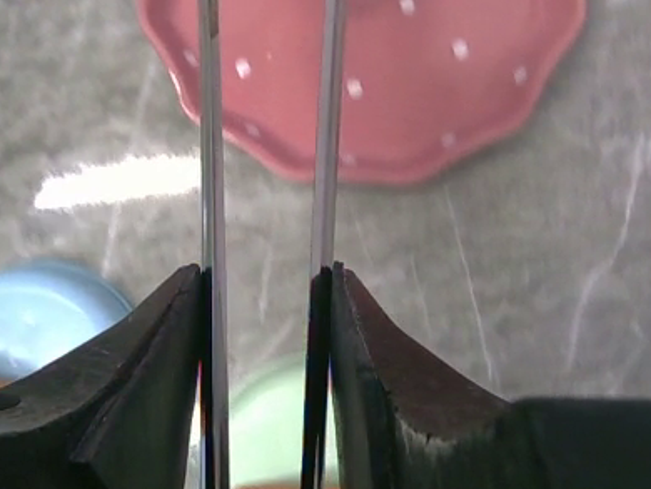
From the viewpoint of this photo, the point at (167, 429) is ten centimetres away.
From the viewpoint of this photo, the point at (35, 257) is thirty-one centimetres away.
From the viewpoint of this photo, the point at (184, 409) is twelve centimetres away.
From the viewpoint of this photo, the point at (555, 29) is twenty-nine centimetres away.
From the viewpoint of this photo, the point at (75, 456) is six centimetres away.
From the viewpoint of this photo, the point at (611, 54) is thirty centimetres away.
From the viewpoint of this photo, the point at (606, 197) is thirty centimetres away.
